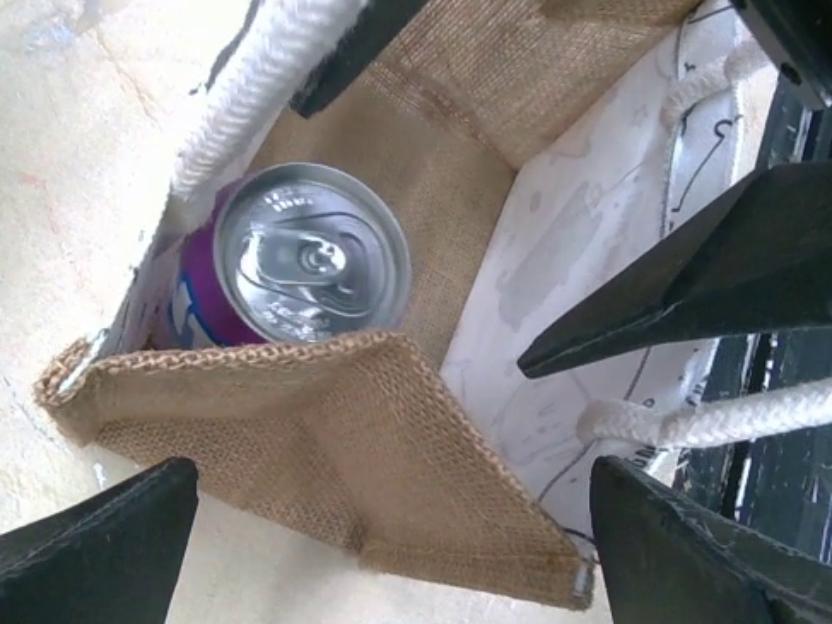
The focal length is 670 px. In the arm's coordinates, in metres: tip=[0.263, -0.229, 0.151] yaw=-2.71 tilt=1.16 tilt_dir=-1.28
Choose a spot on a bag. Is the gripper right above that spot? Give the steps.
Bag: at (339, 440)
Spot straight below the gripper: (306, 516)
Error right in the image ≈ 0.000 m
Error up in the image ≈ 0.020 m
Image right, in the arm's axes = (cos(yaw), sin(yaw)) = (cos(-2.71), sin(-2.71)) = (-0.908, -0.418)
Image up, in the arm's axes = (-sin(yaw), cos(yaw)) = (0.418, -0.908)
Move = error right × image right + error up × image up = 0.000 × (-0.908, -0.418) + 0.020 × (0.418, -0.908) = (0.008, -0.018) m
Target = tip + move = (0.263, -0.229) + (0.008, -0.018) = (0.271, -0.247) m
Distance to move = √(0.008² + (-0.018)²) = 0.01970 m
Lined up (within 0.02 m)? 0.01970 < 0.02, so yes
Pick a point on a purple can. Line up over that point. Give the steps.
Purple can: at (296, 257)
Spot straight below the gripper: (306, 516)
Error right in the image ≈ -0.022 m
Error up in the image ≈ 0.057 m
Image right, in the arm's axes = (cos(yaw), sin(yaw)) = (cos(-2.71), sin(-2.71)) = (-0.908, -0.418)
Image up, in the arm's axes = (-sin(yaw), cos(yaw)) = (0.418, -0.908)
Move = error right × image right + error up × image up = -0.022 × (-0.908, -0.418) + 0.057 × (0.418, -0.908) = (0.044, -0.043) m
Target = tip + move = (0.263, -0.229) + (0.044, -0.043) = (0.307, -0.272) m
Distance to move = √(0.044² + (-0.043)²) = 0.062 m
Lined up before the move (within 0.02 m)? 0.062 ≥ 0.02, so no
